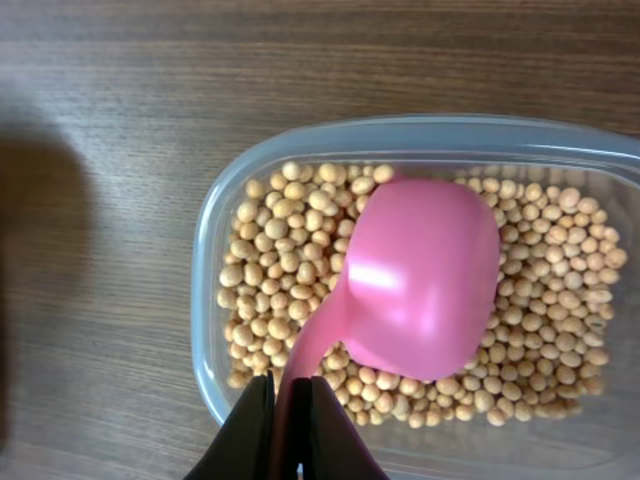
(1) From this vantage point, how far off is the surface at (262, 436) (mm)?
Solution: 67
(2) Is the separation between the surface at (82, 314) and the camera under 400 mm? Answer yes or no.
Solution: yes
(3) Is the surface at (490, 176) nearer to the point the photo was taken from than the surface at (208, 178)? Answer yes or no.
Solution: yes
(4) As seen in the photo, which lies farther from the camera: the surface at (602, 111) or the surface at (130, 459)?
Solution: surface at (130, 459)
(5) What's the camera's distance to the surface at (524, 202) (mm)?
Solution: 171
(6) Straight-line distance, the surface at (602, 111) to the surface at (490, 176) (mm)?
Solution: 72
